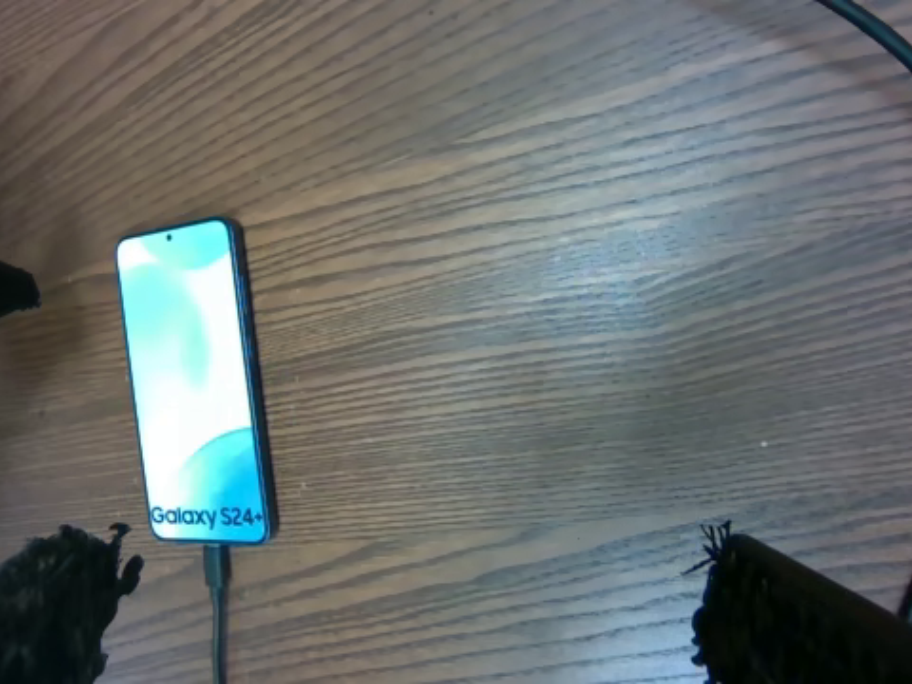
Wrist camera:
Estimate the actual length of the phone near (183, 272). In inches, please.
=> 6.1 in
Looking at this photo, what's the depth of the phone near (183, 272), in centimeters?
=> 29.8 cm
